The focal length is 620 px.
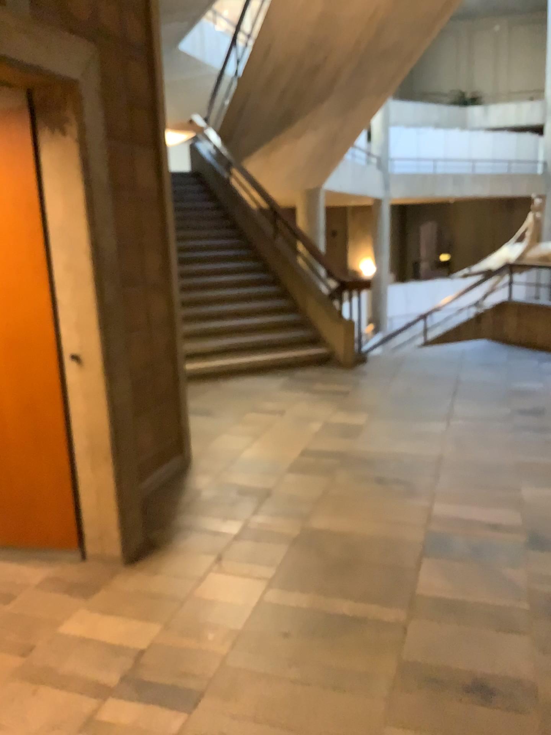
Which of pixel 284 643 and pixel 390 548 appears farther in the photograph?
pixel 390 548

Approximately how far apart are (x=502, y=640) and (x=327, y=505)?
1270 mm

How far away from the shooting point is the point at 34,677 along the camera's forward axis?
2.17 metres

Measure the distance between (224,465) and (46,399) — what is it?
1.49 meters

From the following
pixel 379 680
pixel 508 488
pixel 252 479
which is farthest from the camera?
pixel 252 479

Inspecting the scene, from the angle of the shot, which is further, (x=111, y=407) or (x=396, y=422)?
(x=396, y=422)

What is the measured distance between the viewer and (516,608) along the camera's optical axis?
2.43 metres

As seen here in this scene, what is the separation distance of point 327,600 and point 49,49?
237 centimetres

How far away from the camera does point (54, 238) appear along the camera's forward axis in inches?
103

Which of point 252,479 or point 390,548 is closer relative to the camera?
point 390,548

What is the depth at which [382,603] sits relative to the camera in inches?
98.5

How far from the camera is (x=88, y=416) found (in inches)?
109

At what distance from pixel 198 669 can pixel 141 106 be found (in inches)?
111

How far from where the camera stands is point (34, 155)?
99.5 inches

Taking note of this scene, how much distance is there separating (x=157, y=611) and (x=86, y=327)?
1.22 m

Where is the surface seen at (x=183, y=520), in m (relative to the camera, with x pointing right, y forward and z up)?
(-0.48, 3.30, -0.85)

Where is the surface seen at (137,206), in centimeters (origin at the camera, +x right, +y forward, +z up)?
(-76, 345, 85)

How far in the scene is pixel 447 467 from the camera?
379 centimetres

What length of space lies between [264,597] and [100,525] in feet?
2.78

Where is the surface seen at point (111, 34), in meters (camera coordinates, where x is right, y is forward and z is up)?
(-0.80, 3.07, 1.60)

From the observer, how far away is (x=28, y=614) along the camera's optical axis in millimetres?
2539

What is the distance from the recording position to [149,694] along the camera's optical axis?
2.07 meters

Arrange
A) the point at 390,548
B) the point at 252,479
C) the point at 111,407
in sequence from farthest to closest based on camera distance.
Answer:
the point at 252,479
the point at 390,548
the point at 111,407
